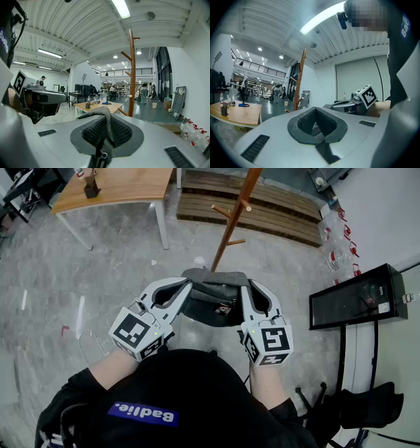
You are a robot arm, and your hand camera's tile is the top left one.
Q1. Relative to the camera, is the coat rack seen at (131, 73) farther off than the grey strap seen at (108, 125)? True or false?
A1. True

Q2. Which is nearest the camera out of the point at (87, 91) and the point at (103, 47)?
A2. The point at (103, 47)

Q3. How far away does the point at (159, 52) sit from the point where this was shot?
A3. 2.91 m

Q4. At what distance from the camera does the point at (75, 63) appear?
A4. 3.54 m

Q5. How far does the point at (79, 113) lie from the point of view of this shot?
A5. 2.14 m

Q6. I want to know how far the point at (84, 43) is from the camera.
A6. 2.01 m

Q7. So how far away from us is the point at (89, 98) in this picture?
A7. 1.58 m

